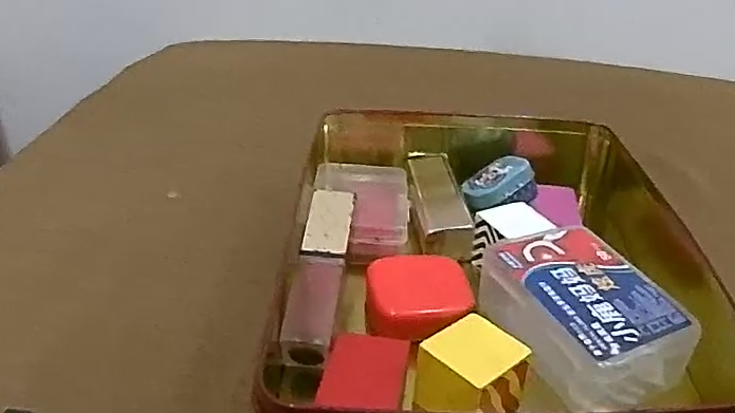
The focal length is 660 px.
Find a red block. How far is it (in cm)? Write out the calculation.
Position in the image: (363, 372)
Edge pixels: (325, 368), (404, 381)
Size in the image = sqrt((404 - 325)**2 + (381 - 368)**2) = 80 px
Physical size ~ 2.9 cm
Distance = focal length * physical size / size in the image = 660 * 2.9 / 80 = 23.9 cm
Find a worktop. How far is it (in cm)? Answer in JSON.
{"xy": [120, 312], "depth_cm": 31.0}
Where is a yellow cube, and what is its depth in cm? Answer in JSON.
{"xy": [475, 355], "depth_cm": 22.4}
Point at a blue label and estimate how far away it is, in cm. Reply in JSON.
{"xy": [598, 318], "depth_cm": 23.3}
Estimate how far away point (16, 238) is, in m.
0.36
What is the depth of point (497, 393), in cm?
22.0
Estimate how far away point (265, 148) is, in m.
0.46
